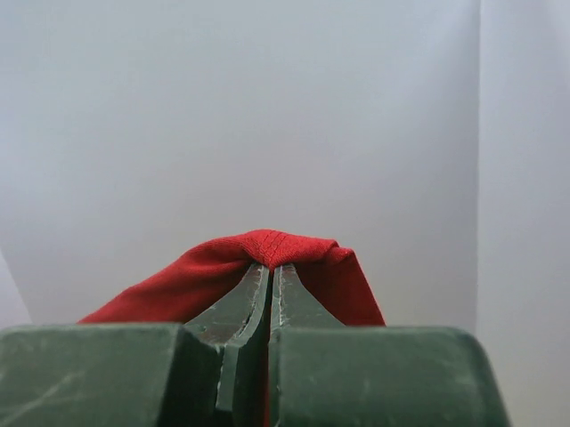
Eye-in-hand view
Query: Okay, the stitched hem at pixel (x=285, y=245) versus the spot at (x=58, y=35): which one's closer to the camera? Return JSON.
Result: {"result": "stitched hem at pixel (x=285, y=245)"}
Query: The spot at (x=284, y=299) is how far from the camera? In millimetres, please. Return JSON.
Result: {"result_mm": 93}
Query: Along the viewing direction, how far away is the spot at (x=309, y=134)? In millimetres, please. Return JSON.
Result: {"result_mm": 723}
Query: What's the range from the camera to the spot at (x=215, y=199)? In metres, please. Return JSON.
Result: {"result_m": 0.793}
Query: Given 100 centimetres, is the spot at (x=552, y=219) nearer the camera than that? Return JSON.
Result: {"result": true}
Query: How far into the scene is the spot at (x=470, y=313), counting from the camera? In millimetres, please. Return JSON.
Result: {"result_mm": 803}
